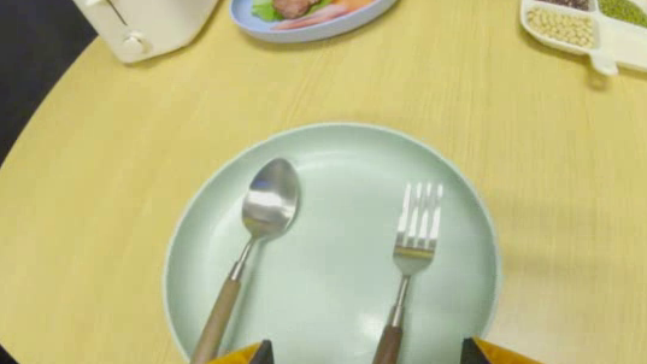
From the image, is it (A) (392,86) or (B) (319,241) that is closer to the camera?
(B) (319,241)

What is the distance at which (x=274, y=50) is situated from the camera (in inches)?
14.88

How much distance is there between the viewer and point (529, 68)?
287mm

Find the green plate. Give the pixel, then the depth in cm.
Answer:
[329,312], 21.6 cm

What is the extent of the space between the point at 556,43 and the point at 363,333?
31.0 cm

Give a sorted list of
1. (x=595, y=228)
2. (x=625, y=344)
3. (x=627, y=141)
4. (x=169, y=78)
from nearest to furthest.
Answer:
1. (x=625, y=344)
2. (x=595, y=228)
3. (x=627, y=141)
4. (x=169, y=78)

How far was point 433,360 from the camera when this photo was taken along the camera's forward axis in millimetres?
180

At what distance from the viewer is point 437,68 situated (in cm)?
31.1

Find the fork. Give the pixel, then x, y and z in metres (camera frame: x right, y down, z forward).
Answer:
(395, 312), at (0.038, 0.084, 0.202)

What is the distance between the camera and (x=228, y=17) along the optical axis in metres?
0.446

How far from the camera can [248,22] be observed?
0.395 meters

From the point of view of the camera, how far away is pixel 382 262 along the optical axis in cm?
22.5

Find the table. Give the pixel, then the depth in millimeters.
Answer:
(593, 216), 207 millimeters

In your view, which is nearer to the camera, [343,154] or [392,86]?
[343,154]

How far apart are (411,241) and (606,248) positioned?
128 millimetres

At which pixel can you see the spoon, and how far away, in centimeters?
(250,253), 24.8 centimeters

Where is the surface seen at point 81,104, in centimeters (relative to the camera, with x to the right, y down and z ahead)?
(-32.1, -11.2, 42.4)

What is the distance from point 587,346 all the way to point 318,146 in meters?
0.229

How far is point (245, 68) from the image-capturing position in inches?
14.57

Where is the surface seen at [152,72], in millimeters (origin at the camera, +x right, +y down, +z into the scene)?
(-208, -145, 414)

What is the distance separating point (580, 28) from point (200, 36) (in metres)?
0.426
